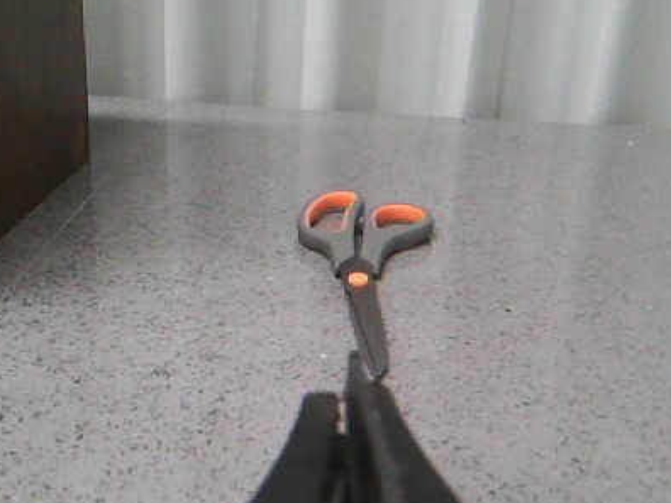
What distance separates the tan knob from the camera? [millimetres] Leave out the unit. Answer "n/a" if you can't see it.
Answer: n/a
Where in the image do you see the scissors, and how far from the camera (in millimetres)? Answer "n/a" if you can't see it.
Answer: [361, 243], 457 millimeters
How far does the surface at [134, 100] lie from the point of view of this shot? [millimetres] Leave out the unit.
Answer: 769
